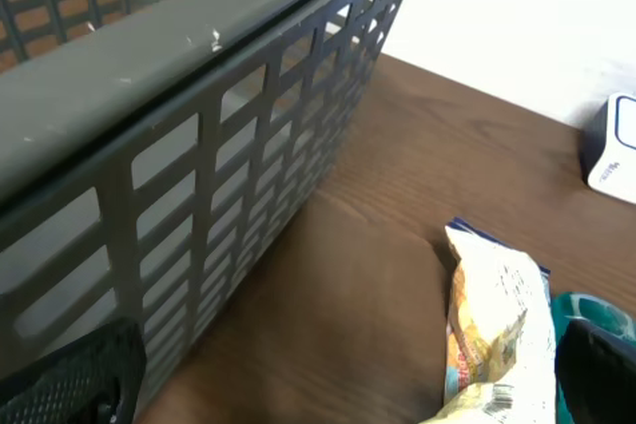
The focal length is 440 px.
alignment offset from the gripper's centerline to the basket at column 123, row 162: Left by 0.042 m / up by 0.040 m.
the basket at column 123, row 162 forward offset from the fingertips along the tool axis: 0.006 m.
